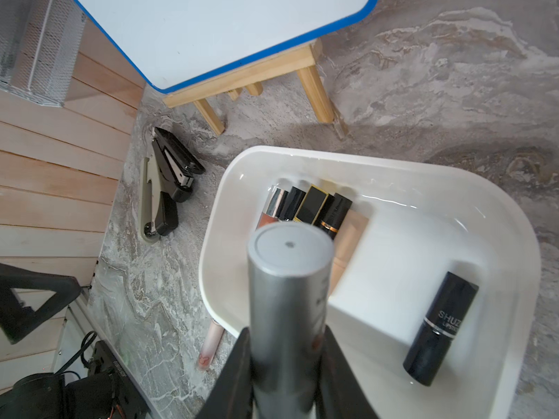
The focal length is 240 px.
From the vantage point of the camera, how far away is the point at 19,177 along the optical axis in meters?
0.50

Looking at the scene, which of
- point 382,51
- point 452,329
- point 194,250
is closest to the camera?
point 452,329

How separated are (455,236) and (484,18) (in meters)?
0.17

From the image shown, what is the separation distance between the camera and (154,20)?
0.23 meters

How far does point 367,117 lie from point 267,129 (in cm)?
13.4

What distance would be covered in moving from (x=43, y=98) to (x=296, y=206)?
0.49 metres

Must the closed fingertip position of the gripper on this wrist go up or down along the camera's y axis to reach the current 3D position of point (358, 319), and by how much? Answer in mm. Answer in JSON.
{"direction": "down", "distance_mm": 45}

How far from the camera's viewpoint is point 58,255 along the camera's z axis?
1.857 feet

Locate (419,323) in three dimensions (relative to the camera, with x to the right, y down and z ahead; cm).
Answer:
(11.3, 8.6, 18.7)

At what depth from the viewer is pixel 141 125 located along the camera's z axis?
54.3 cm

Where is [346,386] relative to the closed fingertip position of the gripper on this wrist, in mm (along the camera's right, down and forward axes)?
(14, -5, -33)

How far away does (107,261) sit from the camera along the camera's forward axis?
0.54 meters

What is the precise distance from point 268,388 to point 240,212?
201 mm

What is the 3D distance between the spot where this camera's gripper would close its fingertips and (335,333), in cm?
15.1

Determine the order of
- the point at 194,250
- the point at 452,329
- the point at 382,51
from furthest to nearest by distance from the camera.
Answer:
the point at 194,250
the point at 382,51
the point at 452,329

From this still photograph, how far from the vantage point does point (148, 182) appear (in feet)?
1.42

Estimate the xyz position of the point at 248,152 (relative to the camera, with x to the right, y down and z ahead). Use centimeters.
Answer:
(-3.1, -5.4, 23.7)

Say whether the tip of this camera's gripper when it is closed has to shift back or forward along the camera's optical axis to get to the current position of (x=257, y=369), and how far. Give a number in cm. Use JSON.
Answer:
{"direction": "back", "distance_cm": 2.3}

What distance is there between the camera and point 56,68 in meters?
0.42

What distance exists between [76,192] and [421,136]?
709 millimetres

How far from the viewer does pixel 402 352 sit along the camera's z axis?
0.626ft

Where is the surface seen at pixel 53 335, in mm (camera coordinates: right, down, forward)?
(-561, 293, 604)

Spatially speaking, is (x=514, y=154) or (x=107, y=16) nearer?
(x=514, y=154)

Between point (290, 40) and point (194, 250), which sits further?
point (194, 250)

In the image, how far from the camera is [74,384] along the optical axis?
368 millimetres

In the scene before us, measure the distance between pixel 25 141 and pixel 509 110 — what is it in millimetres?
769

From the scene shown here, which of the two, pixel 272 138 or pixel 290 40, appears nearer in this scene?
pixel 290 40
